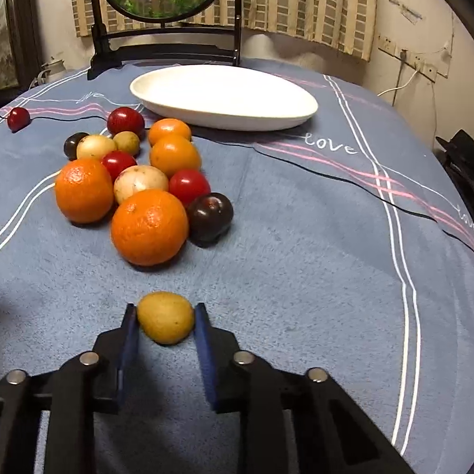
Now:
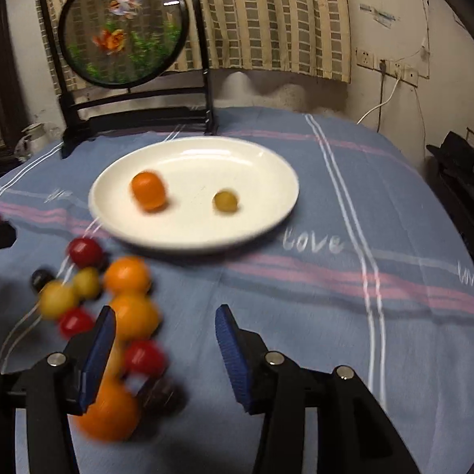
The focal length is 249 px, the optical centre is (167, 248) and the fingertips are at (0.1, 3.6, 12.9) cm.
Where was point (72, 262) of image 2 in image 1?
[110, 132]
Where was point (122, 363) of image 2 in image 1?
[170, 185]
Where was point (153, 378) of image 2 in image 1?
[199, 196]
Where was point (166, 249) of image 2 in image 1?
[202, 123]
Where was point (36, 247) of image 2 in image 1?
[69, 129]
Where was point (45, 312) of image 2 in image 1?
[84, 155]
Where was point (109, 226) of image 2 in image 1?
[150, 102]
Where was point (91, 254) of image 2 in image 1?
[132, 120]
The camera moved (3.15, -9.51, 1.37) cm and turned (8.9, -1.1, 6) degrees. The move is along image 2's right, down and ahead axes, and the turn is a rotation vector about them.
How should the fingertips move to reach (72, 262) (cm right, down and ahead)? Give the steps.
Same point in image 1: (110, 132)
Lens distortion: too large to triangulate
Depth by eye ≈ 23.3 cm
Right of the camera ≈ -9.4 cm
Down from the camera ≈ 1.4 cm
From the fingertips = (right, down, depth) − fingertips = (-9.4, 1.4, 23.3) − (0.1, 3.6, 12.9) = (-9.5, -2.2, 10.4) cm
Between the fingers? no
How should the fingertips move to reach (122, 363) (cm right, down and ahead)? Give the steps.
Same point in image 1: (170, 185)
Lens distortion: too large to triangulate
Depth by eye ≈ 15.6 cm
Right of the camera ≈ -3.0 cm
Down from the camera ≈ 7.9 cm
From the fingertips = (right, down, depth) − fingertips = (-3.0, 7.9, 15.6) − (0.1, 3.6, 12.9) = (-3.1, 4.3, 2.7) cm
Between the fingers? no
